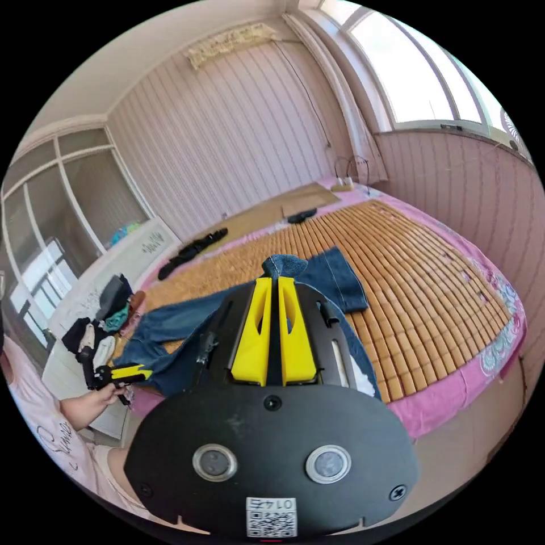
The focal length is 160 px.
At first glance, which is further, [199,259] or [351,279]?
[199,259]

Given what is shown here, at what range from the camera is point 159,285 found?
114.7 cm

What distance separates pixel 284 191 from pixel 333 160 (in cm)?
69.6

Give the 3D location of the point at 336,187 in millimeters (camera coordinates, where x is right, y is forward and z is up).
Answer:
(476, 1031, 681)

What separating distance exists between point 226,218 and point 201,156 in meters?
0.842

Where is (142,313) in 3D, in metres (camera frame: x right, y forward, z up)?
(-0.888, 0.851, -0.238)

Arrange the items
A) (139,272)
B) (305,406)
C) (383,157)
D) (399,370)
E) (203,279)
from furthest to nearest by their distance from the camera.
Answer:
1. (139,272)
2. (383,157)
3. (203,279)
4. (399,370)
5. (305,406)

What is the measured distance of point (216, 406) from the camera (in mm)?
41

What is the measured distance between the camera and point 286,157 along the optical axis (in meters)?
1.467

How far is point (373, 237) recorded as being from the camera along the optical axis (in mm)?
499

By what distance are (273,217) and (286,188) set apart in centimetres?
84.6

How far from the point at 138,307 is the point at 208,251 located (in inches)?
26.90

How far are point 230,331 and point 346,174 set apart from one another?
2.038 meters

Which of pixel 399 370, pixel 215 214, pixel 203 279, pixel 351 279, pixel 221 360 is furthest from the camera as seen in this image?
pixel 215 214

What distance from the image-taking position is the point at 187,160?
1.436m

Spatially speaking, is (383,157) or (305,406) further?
(383,157)

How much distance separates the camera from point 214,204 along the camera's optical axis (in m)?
1.814

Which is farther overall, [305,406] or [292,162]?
[292,162]

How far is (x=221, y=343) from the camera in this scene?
0.069 metres

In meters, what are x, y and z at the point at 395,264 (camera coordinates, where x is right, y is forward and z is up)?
(0.350, 0.375, 0.038)

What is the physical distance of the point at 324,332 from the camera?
0.240ft

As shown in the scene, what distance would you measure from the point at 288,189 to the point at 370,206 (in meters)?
1.271

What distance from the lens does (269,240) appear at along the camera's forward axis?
2.698 ft
